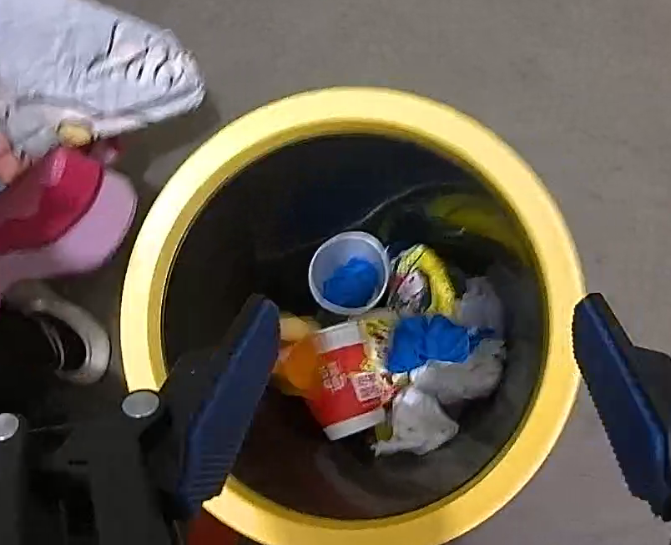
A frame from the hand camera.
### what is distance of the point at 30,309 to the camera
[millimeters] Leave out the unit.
553

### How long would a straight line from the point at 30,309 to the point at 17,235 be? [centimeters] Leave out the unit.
22.0

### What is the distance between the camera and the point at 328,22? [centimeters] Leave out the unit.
63.8

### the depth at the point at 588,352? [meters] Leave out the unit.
0.100

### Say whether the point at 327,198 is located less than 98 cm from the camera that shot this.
yes

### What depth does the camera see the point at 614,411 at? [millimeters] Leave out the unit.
86

